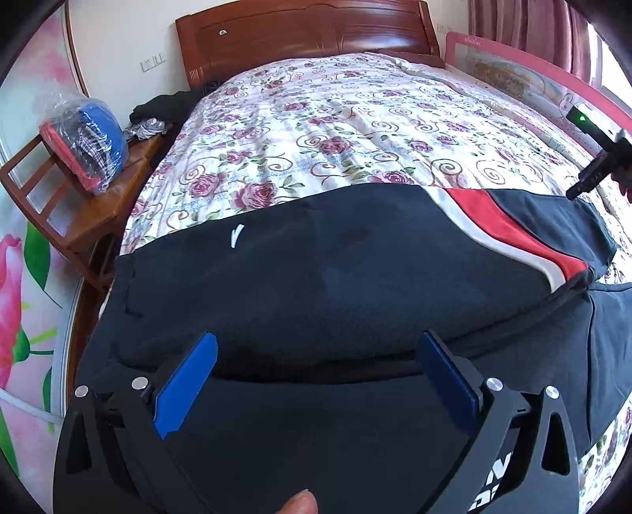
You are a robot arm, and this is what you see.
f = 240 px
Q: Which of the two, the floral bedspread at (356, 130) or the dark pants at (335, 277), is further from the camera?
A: The floral bedspread
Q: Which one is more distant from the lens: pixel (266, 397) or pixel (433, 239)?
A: Pixel (433, 239)
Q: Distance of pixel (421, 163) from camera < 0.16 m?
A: No
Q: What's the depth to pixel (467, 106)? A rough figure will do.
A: 0.53 m
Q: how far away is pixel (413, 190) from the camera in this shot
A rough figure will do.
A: 0.27 m
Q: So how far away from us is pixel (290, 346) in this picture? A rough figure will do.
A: 0.16 m
